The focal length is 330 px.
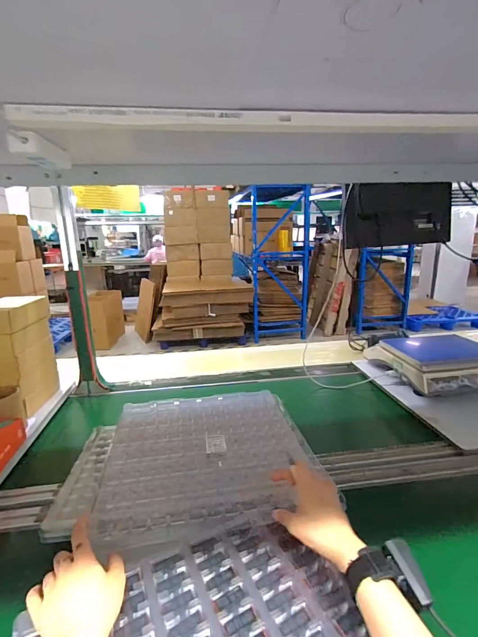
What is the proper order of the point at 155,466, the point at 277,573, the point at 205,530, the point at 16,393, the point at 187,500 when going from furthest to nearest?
the point at 16,393 → the point at 155,466 → the point at 187,500 → the point at 205,530 → the point at 277,573

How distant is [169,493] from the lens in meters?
0.572

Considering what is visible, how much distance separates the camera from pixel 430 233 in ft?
3.842

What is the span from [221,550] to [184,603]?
0.255 ft

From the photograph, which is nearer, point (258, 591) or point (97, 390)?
point (258, 591)

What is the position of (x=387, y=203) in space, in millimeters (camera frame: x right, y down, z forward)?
(489, -381, 1102)

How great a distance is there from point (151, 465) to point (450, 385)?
0.867m

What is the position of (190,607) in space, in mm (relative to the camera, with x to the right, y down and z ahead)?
(-59, 353, 408)

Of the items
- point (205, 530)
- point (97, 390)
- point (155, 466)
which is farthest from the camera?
point (97, 390)

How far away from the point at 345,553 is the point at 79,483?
49.6 centimetres

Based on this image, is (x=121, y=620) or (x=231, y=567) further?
(x=231, y=567)

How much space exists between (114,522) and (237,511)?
0.187m

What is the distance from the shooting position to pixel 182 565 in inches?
17.94

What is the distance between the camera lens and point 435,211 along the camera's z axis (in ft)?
3.706

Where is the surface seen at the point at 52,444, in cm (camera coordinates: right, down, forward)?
(-49.7, 33.5, 89.0)

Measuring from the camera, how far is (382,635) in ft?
1.122

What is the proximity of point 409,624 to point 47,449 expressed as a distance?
2.810 feet

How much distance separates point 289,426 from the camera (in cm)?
77.7

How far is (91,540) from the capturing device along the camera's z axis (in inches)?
18.36

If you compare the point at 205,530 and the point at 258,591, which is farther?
the point at 205,530

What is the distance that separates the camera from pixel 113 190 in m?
0.942

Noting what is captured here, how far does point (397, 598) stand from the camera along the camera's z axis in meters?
0.366

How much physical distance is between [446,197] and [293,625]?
3.997ft
